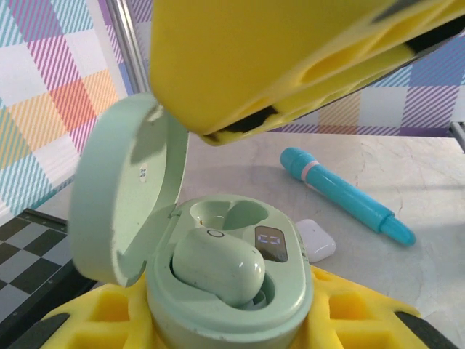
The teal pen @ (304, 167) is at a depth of 44.9 centimeters.
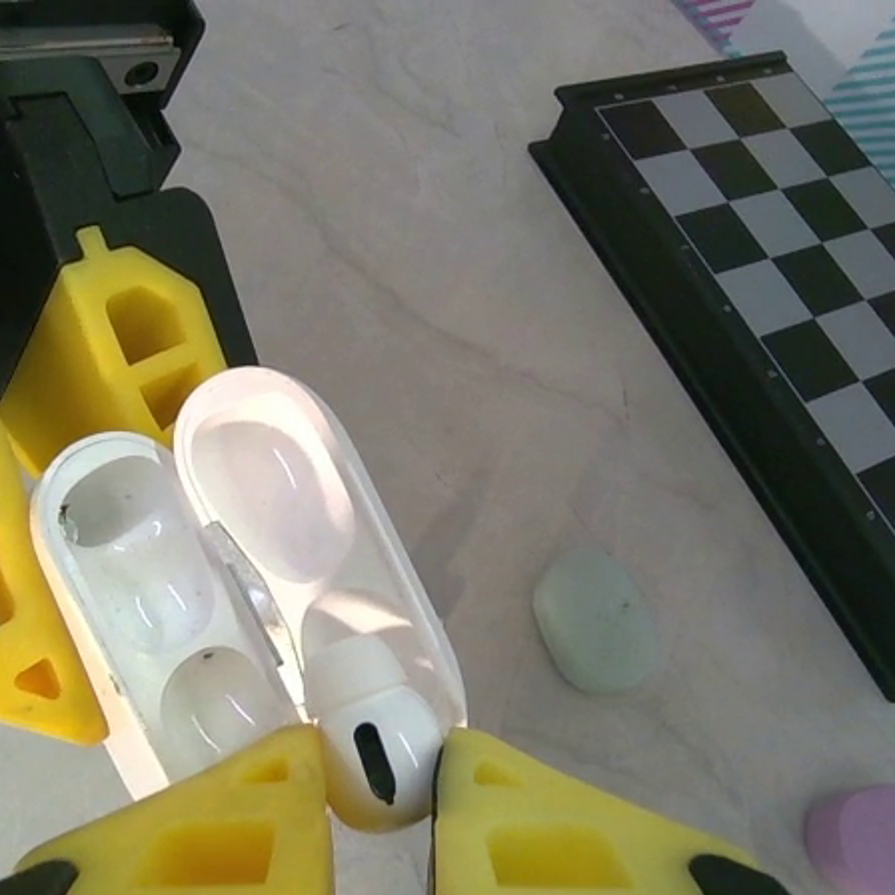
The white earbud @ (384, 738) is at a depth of 8.5 centimeters.
